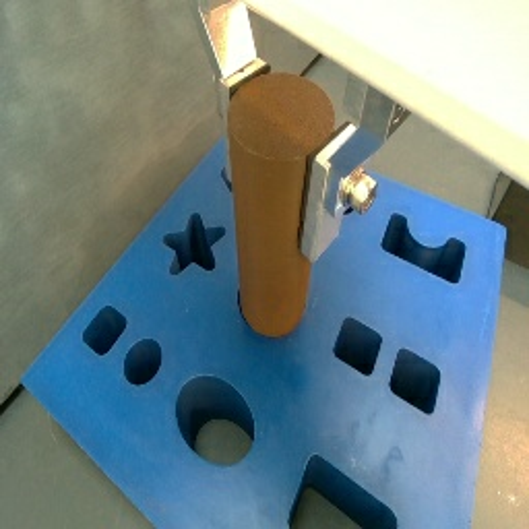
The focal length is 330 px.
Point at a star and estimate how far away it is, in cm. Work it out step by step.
Location: (191, 244)
Endpoints: (168, 245), (218, 240)
Apparent size = sqrt((218 - 168)^2 + (245 - 240)^2) = 50 px
Actual size ≈ 3.7 cm
Distance = focal length * actual size / apparent size = 330 * 3.7 / 50 = 24.4 cm
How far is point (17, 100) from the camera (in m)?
0.253
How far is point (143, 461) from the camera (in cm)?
16.2
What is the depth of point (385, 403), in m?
0.168
